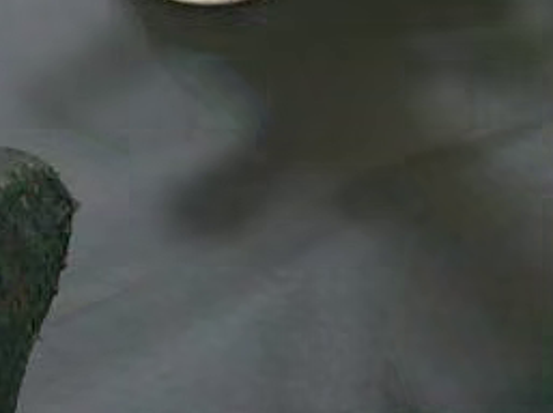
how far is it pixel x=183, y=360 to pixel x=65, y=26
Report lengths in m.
0.086 metres
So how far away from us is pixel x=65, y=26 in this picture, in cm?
20.5 centimetres
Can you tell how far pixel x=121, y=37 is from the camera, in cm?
20.6 centimetres
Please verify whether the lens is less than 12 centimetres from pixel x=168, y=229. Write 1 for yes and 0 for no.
0
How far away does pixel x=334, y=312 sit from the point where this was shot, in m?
0.180 metres
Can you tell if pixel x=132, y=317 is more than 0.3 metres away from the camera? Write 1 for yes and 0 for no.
0
